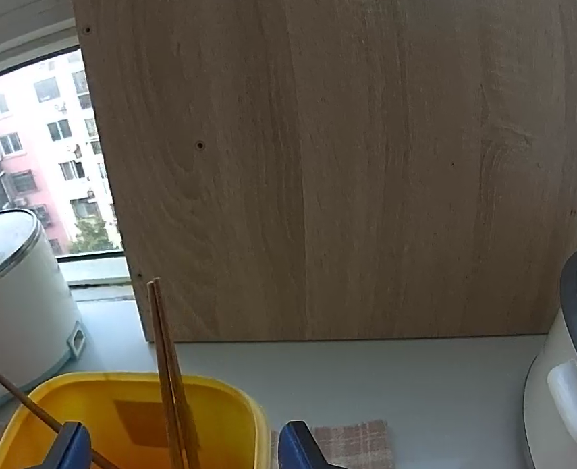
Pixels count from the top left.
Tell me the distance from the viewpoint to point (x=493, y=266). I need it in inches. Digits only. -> 15.6
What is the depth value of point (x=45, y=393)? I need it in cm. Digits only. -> 19.8
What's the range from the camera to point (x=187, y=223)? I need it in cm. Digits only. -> 37.3
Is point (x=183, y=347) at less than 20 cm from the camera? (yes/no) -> no
